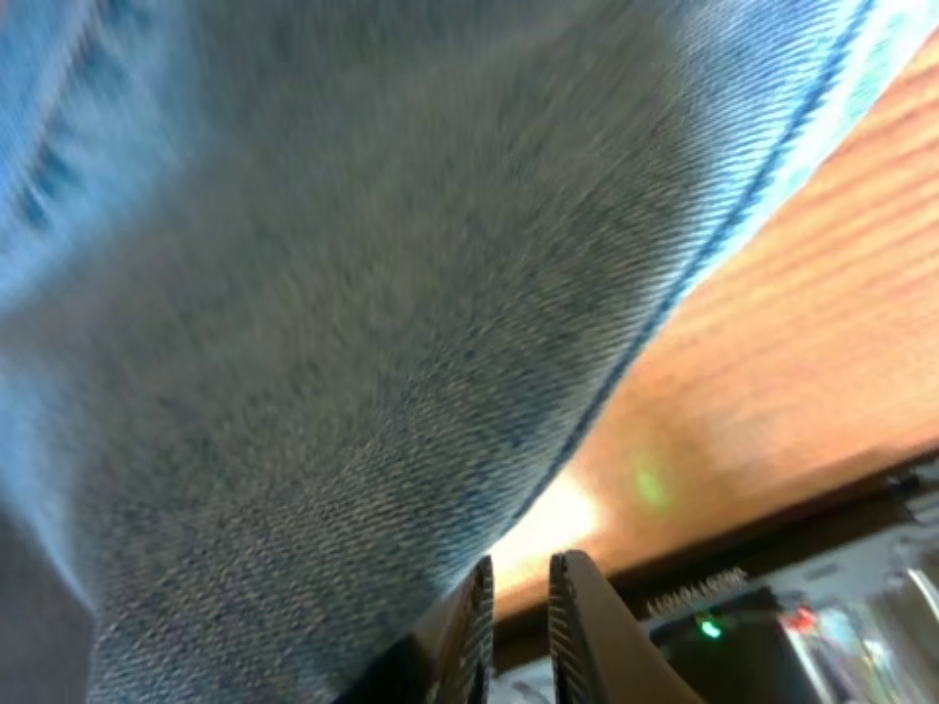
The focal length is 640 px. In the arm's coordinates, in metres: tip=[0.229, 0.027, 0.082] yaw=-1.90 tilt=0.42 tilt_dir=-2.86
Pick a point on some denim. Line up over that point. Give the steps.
Denim: at (265, 182)
Spot straight below the gripper: (431, 247)
Gap right in the image ~ -0.033 m
Gap up in the image ~ 0.023 m
Image right, in the arm's axes = (cos(yaw), sin(yaw)) = (cos(-1.90), sin(-1.90)) = (-0.323, -0.946)
Image up, in the arm's axes = (-sin(yaw), cos(yaw)) = (0.946, -0.323)
Move = gap right * image right + gap up * image up = -0.033 * (-0.323, -0.946) + 0.023 * (0.946, -0.323) = (0.032, 0.024) m
Target = tip + move = (0.229, 0.027) + (0.032, 0.024) = (0.261, 0.051) m
Length of the move = sqrt(0.032**2 + 0.024**2) = 0.040 m
Lined up already (within 0.02 m)? 0.040 >= 0.02, so no
